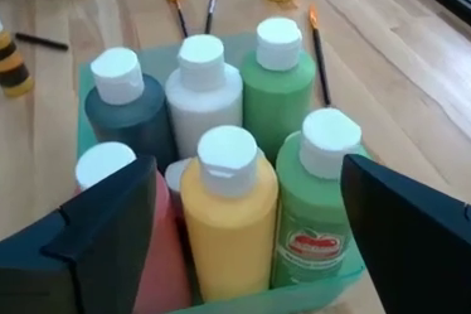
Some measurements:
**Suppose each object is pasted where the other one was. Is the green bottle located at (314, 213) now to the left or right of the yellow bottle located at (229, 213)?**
Left

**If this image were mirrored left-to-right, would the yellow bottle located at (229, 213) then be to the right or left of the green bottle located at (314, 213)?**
Right

